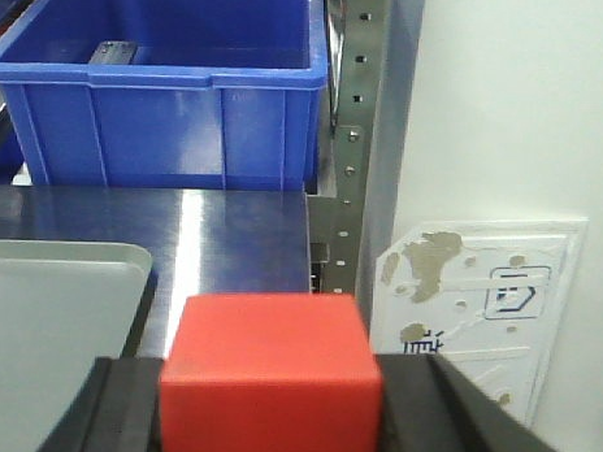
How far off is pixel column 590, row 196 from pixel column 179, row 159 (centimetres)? approximately 60.7 centimetres
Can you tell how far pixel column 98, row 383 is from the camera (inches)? approximately 3.9 inches
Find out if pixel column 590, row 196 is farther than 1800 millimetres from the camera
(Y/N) N
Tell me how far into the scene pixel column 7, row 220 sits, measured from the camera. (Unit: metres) approximately 0.634 metres
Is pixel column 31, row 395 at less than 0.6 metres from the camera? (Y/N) Y
